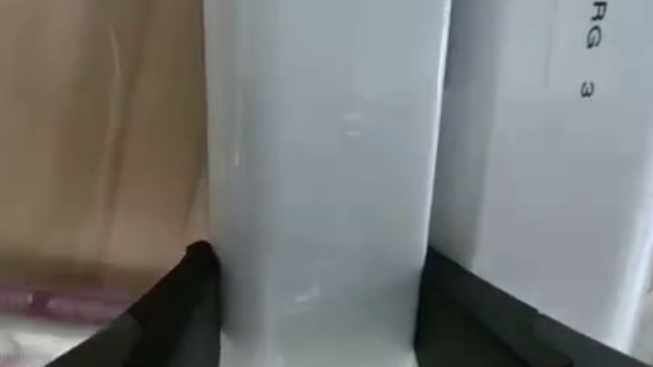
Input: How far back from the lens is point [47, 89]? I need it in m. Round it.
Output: About 0.12 m.
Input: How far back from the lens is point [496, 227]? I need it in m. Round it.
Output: About 0.10 m.
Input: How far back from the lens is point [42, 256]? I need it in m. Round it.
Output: About 0.13 m.
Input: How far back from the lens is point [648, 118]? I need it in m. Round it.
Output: About 0.10 m.
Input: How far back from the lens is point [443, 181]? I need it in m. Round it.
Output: About 0.10 m.
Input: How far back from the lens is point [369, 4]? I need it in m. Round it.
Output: About 0.08 m.
